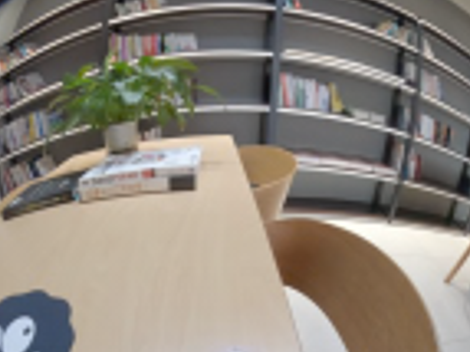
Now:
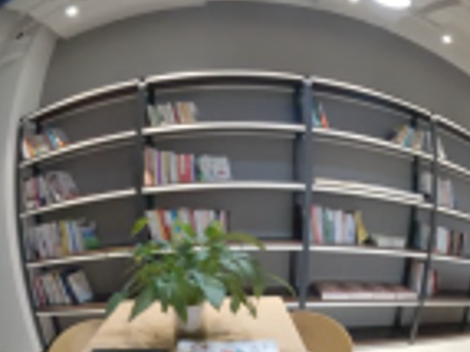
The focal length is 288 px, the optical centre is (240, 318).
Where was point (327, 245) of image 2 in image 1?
[296, 108]
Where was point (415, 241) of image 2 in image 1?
[397, 123]
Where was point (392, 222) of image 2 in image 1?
[372, 103]
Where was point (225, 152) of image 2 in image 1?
[192, 30]
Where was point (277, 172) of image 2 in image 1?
[246, 45]
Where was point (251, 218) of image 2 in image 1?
[218, 86]
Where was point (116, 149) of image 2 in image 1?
[84, 43]
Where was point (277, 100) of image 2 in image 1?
out of view
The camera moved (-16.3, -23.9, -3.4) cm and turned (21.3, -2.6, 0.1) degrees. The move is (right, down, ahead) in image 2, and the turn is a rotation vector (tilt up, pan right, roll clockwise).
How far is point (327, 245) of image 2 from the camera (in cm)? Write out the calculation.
Match in image 1: (296, 108)
Lens distortion: too large to triangulate
Depth by eye ≈ 198.8 cm
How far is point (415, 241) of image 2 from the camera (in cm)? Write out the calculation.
Match in image 1: (397, 123)
Lens distortion: too large to triangulate
Depth by eye ≈ 214.0 cm
